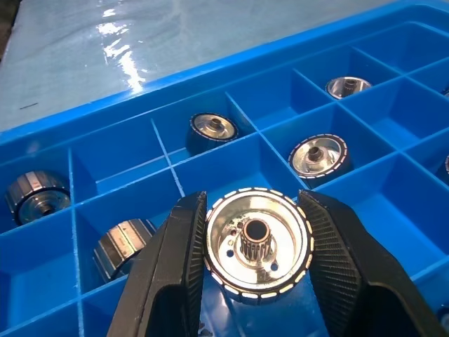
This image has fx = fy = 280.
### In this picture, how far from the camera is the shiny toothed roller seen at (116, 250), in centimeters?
13.2

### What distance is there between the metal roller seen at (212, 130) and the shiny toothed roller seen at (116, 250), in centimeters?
9.6

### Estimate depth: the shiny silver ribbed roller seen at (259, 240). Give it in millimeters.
84

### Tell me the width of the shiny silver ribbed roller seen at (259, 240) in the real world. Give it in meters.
0.034

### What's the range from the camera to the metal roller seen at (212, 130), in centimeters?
18.7

